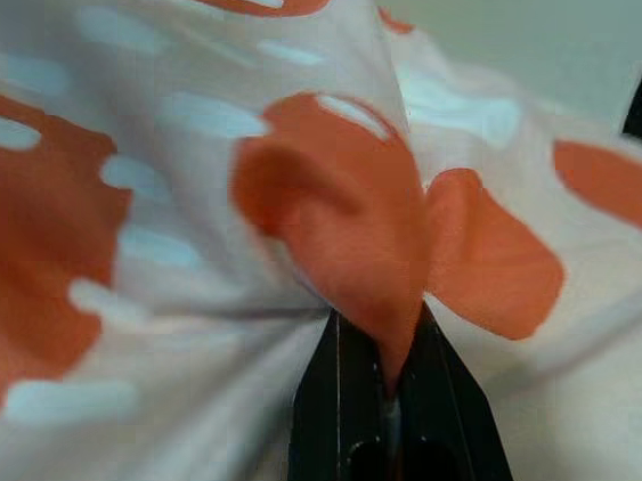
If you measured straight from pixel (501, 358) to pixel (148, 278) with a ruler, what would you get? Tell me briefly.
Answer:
~2.9 inches
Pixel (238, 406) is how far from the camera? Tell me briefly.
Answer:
It's about 3.3 inches away.
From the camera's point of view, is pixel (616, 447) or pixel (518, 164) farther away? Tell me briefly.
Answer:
Pixel (518, 164) is further.
